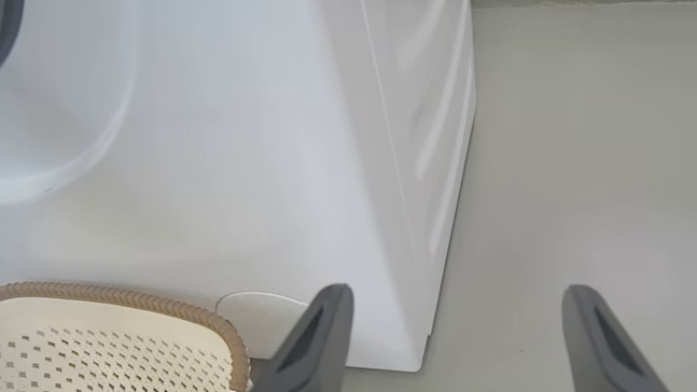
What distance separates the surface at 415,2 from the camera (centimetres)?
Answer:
about 36.0 centimetres
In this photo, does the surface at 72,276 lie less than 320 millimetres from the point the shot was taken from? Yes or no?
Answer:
no
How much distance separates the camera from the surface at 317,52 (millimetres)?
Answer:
about 234 millimetres
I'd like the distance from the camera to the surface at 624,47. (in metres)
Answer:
about 0.723 metres
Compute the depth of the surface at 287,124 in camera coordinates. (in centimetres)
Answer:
about 26.9 centimetres
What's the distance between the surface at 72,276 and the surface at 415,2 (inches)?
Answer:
about 13.3 inches
